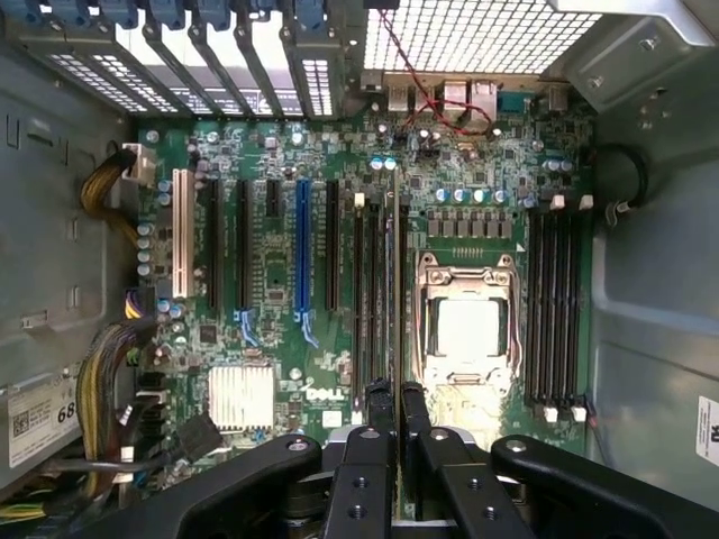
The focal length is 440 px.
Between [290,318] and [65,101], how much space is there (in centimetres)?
18.4

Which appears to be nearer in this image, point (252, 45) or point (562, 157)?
point (252, 45)

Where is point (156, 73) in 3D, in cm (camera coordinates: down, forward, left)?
(-10.7, 23.4, 10.8)

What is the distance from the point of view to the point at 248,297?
0.999ft

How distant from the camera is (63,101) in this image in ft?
0.78

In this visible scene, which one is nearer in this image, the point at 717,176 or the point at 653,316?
the point at 717,176

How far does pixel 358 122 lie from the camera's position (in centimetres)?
31.2

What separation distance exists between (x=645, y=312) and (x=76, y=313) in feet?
1.10

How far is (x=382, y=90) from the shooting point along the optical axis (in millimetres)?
297

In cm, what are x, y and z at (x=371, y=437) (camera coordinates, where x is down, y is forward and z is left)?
(4.1, 11.1, -0.3)

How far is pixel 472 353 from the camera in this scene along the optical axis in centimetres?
31.2

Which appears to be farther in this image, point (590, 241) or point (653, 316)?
point (590, 241)

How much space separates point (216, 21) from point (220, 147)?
12.7cm

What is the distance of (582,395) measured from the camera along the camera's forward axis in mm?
315

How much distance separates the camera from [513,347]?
31.7 centimetres

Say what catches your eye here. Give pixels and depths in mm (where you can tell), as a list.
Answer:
- ram [392, 282]
- CPU socket [466, 332]: 311 mm

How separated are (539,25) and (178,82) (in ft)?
0.63

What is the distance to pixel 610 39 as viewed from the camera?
0.21 meters
